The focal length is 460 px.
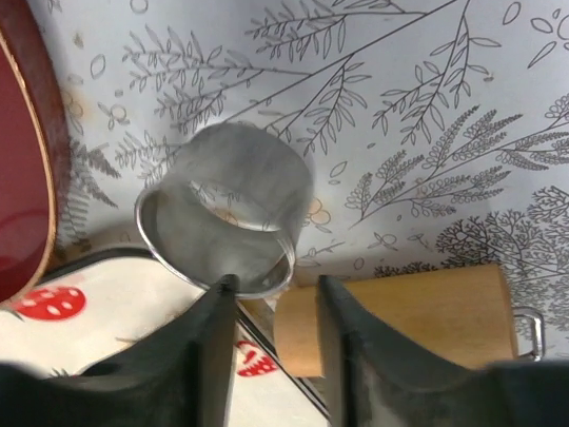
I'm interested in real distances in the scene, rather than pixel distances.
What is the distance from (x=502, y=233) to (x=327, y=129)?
8.1 centimetres

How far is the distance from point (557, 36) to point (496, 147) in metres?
0.038

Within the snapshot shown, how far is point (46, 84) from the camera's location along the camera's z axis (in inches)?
6.61

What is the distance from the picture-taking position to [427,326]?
0.559 ft

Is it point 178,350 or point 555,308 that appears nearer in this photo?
point 178,350

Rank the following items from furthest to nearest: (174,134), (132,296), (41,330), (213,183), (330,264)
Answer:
(41,330), (132,296), (330,264), (174,134), (213,183)

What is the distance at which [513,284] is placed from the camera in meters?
0.193

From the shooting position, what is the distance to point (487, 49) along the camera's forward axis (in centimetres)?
14.0

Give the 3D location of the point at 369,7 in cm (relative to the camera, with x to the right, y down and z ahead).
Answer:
(2.6, -6.2, 14.0)

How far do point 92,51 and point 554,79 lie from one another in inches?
6.18

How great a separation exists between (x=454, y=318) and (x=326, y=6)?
116 millimetres

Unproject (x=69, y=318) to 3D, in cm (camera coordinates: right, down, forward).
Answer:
(-13.6, 6.6, 28.2)

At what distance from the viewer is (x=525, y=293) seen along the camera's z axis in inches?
7.68

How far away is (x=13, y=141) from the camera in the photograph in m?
0.198

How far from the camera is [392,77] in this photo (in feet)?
0.496

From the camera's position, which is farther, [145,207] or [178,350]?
[145,207]

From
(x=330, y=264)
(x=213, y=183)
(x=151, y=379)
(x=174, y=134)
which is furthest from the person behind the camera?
(x=330, y=264)

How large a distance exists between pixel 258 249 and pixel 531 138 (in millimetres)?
102

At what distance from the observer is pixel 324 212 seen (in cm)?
19.1

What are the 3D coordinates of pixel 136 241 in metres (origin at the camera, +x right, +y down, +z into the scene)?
(-0.074, 0.014, 0.227)

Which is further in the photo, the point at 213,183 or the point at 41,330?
the point at 41,330

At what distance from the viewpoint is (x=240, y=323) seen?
0.741ft

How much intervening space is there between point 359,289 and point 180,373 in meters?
0.126
